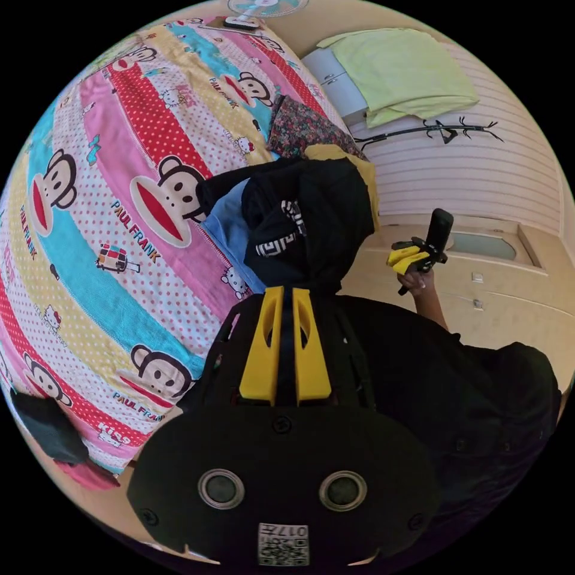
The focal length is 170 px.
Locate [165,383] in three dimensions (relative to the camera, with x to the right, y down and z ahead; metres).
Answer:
(-0.298, 0.212, 0.299)

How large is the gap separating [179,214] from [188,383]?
0.40 m

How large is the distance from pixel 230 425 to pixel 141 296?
1.223 feet

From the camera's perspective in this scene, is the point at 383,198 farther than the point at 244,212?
Yes

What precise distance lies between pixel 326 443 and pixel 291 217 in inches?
11.36

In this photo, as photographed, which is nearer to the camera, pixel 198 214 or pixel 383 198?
pixel 198 214

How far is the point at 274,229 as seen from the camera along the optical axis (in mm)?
271

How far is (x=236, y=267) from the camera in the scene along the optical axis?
343mm

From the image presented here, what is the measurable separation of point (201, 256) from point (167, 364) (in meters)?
0.26

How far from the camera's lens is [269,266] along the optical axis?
0.30 m

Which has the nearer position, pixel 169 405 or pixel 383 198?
pixel 169 405

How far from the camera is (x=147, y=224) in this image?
25.5 cm

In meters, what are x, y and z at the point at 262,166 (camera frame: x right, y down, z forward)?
(-0.070, -0.308, 0.338)

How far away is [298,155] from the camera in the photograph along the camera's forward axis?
0.43 m

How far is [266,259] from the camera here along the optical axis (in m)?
0.29

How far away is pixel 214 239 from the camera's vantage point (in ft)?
0.96

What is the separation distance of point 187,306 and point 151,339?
11.4 cm

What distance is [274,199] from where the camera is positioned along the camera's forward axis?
0.25m

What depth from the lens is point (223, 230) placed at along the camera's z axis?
277 millimetres

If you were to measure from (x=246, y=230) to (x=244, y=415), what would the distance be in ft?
1.06

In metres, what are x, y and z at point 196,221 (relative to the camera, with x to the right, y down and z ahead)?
(-0.212, -0.163, 0.324)
